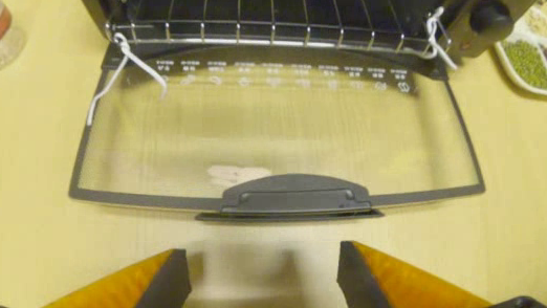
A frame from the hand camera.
distance camera to pixel (71, 0) (inches):
10.7
pixel (354, 126) z-depth (inches):
9.6
pixel (118, 238)-to-pixel (250, 126) depth gap (inches):
1.4
depth at pixel (460, 178) (inches):
9.2
range to pixel (308, 153) (inches):
9.2
pixel (414, 55) depth (inches):
9.3
range pixel (308, 153) to pixel (460, 178) (inches):
4.9
